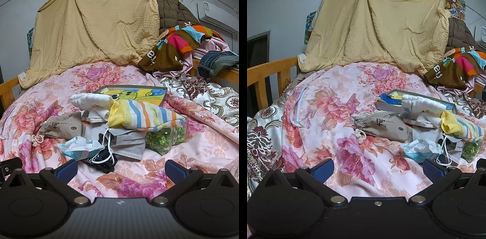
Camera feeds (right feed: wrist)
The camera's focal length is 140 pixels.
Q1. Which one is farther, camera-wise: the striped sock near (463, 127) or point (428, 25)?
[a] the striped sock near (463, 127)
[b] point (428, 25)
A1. [b] point (428, 25)

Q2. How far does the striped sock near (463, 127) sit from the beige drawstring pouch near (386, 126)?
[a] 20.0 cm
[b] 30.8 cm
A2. [a] 20.0 cm

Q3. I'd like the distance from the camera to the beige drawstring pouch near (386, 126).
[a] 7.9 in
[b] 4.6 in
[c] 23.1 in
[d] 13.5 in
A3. [d] 13.5 in

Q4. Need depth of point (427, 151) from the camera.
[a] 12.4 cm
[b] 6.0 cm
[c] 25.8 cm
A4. [c] 25.8 cm

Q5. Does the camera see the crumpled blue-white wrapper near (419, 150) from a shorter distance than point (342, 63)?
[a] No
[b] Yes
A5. [b] Yes

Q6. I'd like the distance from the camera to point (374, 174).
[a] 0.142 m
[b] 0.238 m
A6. [b] 0.238 m

